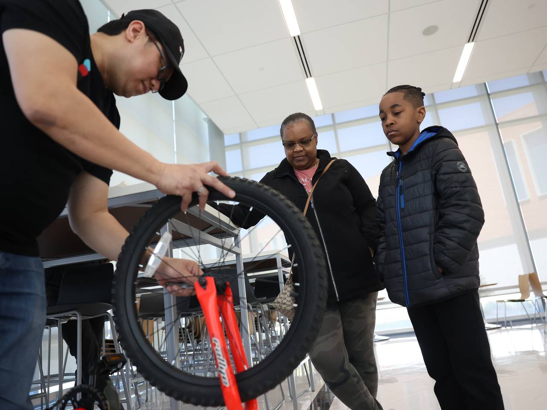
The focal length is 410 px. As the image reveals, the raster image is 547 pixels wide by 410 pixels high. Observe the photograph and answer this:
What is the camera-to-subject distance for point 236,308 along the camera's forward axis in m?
2.76

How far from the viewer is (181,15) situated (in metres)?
4.28

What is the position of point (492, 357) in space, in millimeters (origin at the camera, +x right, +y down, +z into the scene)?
(1980, 1378, 3728)

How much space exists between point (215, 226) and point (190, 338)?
7.50ft

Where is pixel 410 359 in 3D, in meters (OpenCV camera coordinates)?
(1.38, 1.56, 4.14)

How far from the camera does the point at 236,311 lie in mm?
2814

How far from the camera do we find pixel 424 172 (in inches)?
59.3

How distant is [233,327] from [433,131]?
1.16 metres

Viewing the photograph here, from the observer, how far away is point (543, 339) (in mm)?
4566

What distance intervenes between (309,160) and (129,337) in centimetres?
118

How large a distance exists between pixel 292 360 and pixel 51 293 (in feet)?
6.28

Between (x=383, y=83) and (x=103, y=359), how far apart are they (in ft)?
19.2

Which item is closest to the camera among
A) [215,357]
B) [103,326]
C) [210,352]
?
[215,357]

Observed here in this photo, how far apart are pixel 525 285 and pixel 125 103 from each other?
20.2 feet

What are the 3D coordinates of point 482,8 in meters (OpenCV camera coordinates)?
(2.40, -2.25, 4.73)

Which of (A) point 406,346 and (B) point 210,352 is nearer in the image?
(B) point 210,352

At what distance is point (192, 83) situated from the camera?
5680 millimetres

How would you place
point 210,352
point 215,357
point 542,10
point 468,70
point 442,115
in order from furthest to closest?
point 442,115 → point 468,70 → point 542,10 → point 210,352 → point 215,357

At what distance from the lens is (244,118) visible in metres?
6.92

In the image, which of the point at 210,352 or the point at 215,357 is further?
the point at 210,352

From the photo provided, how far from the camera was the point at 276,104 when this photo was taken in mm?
6545

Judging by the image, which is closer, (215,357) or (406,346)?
(215,357)

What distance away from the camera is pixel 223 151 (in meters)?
8.30
